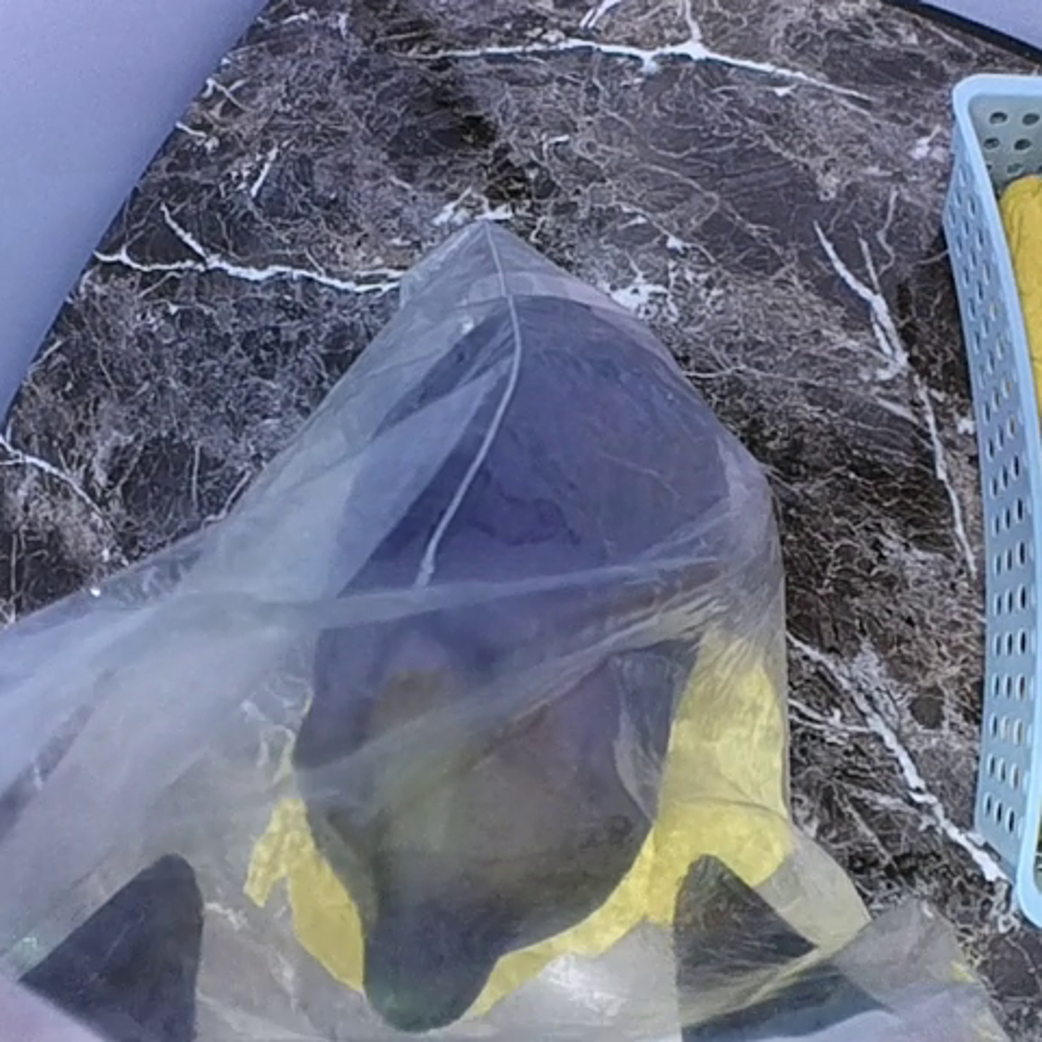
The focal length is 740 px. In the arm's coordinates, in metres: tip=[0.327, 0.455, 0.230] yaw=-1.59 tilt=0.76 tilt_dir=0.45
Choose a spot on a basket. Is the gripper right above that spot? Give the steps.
Basket: at (1012, 118)
Spot straight below the gripper: (647, 752)
Gap right in the picture ≈ 0.183 m
Gap up in the picture ≈ 0.225 m
Picture right, in the arm's axes = (cos(yaw), sin(yaw)) = (cos(-1.59), sin(-1.59)) = (-0.019, -1.000)
Picture up, in the arm's axes = (-sin(yaw), cos(yaw)) = (1.000, -0.019)
Move = gap right × picture right + gap up × picture up = 0.183 × (-0.019, -1.000) + 0.225 × (1.000, -0.019) = (0.222, -0.187) m
New position = tip + move = (0.327, 0.455) + (0.222, -0.187) = (0.549, 0.268) m
Distance to move = √(0.222² + (-0.187)²) = 0.290 m
Lined up (within 0.02 m)? 0.290 ≥ 0.02, so no
